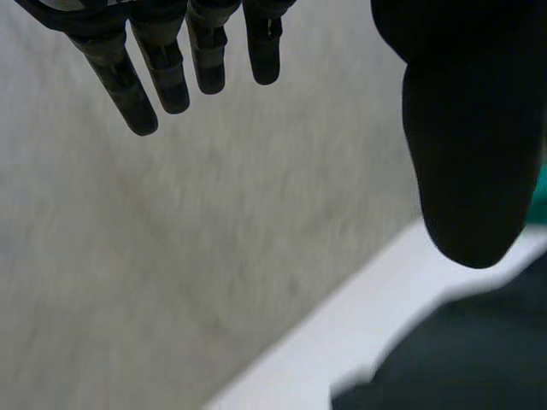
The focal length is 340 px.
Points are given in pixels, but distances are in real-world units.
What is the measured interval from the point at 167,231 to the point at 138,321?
160mm

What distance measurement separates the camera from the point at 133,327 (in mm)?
548

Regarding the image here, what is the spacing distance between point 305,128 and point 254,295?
420 mm

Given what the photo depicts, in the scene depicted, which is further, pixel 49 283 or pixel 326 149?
pixel 326 149

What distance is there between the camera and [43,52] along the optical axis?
0.579 m

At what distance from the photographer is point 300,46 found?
2.913 ft

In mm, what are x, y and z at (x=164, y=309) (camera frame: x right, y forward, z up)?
(-190, 578, -176)

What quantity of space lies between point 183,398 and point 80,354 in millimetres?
180

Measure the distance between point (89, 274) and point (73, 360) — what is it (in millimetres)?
127

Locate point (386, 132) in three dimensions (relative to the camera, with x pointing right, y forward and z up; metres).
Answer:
(0.327, 0.975, 0.219)

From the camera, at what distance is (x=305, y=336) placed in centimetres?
61.4

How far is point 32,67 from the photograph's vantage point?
56.6cm

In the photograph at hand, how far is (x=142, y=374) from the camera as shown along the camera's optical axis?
21.22 inches

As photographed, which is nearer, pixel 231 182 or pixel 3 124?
pixel 3 124

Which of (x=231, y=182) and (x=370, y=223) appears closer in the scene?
(x=231, y=182)

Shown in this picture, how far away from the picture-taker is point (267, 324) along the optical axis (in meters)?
0.661

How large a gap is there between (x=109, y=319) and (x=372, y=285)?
1.566 ft

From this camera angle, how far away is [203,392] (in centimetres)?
57.7

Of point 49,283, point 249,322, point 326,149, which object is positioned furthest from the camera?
point 326,149

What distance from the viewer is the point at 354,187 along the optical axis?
2.820 feet

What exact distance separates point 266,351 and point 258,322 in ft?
0.186

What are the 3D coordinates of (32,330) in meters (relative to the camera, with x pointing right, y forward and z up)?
(-0.353, 0.485, -0.179)

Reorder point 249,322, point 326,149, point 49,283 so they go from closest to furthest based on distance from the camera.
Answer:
point 49,283 < point 249,322 < point 326,149
